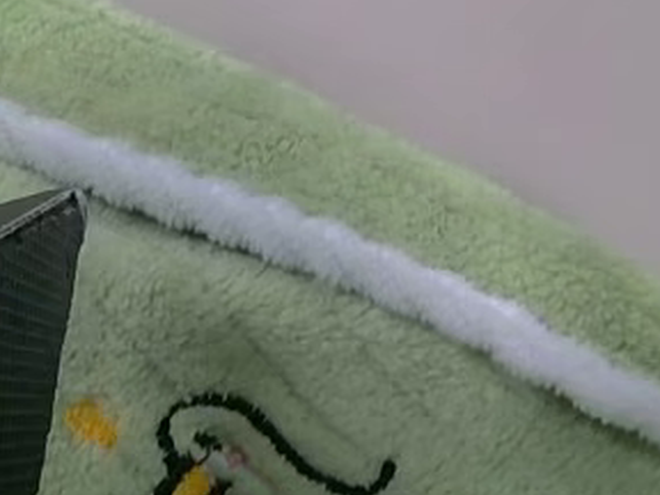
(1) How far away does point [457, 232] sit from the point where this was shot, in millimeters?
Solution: 135
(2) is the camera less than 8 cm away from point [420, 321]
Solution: nope
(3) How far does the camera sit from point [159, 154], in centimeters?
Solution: 13.9
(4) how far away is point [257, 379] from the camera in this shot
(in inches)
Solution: 5.1
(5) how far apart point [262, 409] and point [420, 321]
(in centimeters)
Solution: 2.6
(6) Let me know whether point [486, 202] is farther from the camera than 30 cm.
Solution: nope
